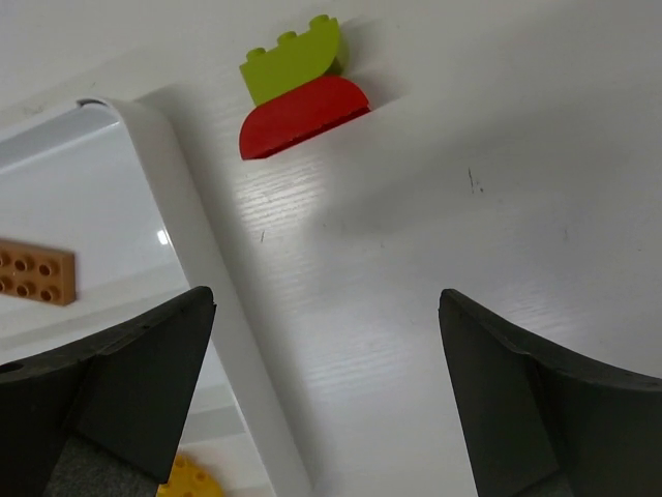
Input: So how much further back is the lime green brick at column 295, row 60 than the point at column 73, row 416, then in centimeters? Leave out the unit.
Output: 9.8
Input: From this vantage point, how far off is the red rounded brick at column 303, row 116 in centimeters? Leave out the unit.
Output: 17.6
Input: Depth of the point at column 338, row 135 from the viewer in centimeters? Leave out the unit.
Output: 20.6
Input: The point at column 347, row 61 — depth in centimeters? Leave out the unit.
Output: 19.0
